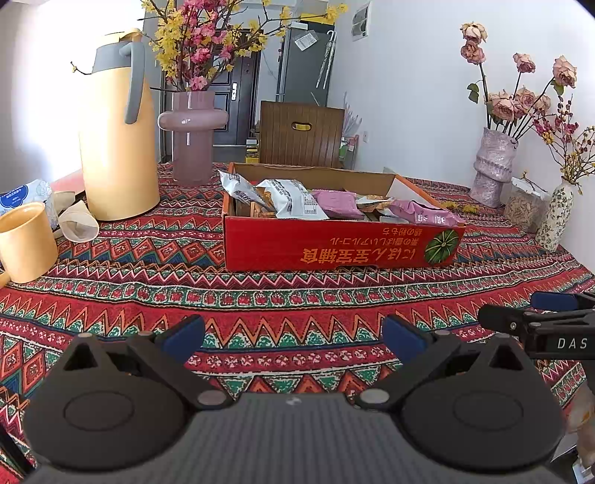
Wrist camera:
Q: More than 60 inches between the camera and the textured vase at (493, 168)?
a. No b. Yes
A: a
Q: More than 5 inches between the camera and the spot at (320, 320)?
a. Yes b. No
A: a
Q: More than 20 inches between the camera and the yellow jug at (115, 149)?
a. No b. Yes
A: a
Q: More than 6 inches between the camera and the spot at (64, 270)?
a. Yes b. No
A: a
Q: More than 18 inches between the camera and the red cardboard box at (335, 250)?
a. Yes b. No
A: b
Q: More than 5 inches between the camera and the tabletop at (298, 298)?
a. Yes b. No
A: a
